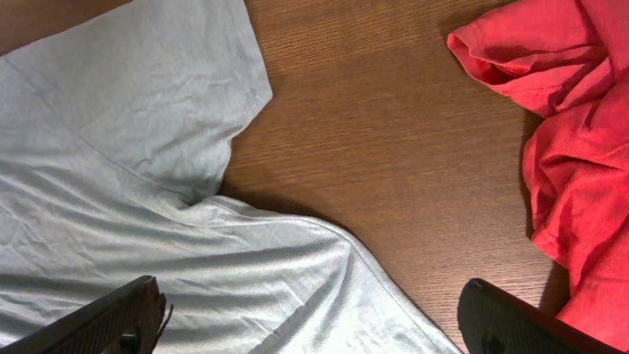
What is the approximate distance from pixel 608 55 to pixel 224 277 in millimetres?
348

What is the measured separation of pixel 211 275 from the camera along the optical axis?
30.4 centimetres

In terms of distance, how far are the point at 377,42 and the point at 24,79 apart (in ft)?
1.121

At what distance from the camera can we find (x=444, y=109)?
260mm

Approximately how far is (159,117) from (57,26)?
13.6cm

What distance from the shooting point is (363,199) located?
10.92 inches

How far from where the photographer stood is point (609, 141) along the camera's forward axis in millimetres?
220

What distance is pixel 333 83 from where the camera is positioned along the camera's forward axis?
0.884 feet

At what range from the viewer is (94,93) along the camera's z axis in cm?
30.3

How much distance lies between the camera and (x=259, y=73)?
27.7 cm

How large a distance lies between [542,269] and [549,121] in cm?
12.1

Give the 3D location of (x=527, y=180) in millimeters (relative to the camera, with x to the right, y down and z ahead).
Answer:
(167, 3, 253)

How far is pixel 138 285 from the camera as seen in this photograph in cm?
8.4

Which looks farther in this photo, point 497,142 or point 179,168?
point 179,168

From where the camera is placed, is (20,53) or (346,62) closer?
(346,62)

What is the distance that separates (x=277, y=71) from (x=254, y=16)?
0.050 m

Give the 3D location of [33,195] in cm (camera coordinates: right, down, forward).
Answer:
(-28.8, 1.9, 32.4)

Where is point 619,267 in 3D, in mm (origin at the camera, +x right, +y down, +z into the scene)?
(220, 66, 235)

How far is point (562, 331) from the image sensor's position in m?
0.063

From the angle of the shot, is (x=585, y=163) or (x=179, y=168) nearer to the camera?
(x=585, y=163)

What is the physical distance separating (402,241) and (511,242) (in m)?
0.087
